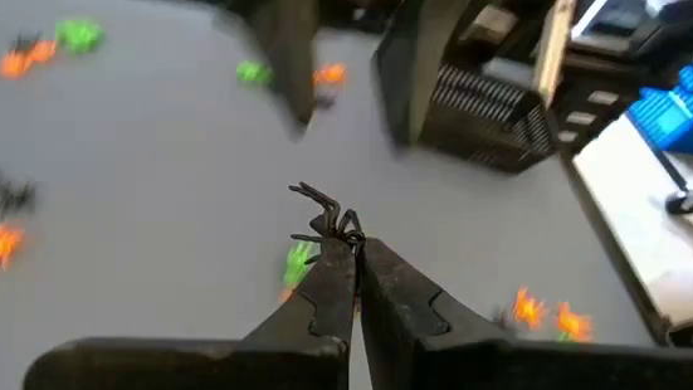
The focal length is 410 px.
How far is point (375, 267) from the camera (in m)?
0.085
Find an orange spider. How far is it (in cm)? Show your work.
Position in the image: (530, 311)
Edges: (515, 301), (543, 316)
Size in pixels = √((543 − 515)² + (316 − 301)²) = 32 px
True size ≈ 2.6 cm
Distance from the camera = focal length × true size / size in pixels = 410 × 2.6 / 32 = 33.3 cm
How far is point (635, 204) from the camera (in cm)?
169.8
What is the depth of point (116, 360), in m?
0.035
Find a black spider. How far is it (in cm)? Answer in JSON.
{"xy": [15, 200], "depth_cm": 30.9}
